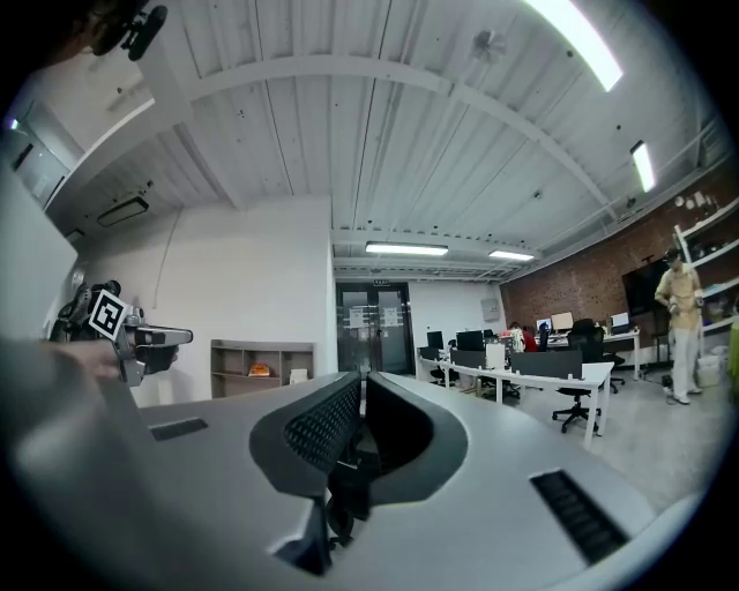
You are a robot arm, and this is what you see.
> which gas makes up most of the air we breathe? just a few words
nitrogen, about 78 percent
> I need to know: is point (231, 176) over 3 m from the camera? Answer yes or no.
No.
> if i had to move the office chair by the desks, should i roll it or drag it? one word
roll
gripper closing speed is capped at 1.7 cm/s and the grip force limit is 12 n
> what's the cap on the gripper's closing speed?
1.7 cm/s
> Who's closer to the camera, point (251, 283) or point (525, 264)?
Point (251, 283).
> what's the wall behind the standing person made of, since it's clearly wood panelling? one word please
brick
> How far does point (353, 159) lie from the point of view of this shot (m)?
Around 1.41 m.
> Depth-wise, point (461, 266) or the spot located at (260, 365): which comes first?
The spot located at (260, 365).
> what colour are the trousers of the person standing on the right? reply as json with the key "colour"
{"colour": "white"}
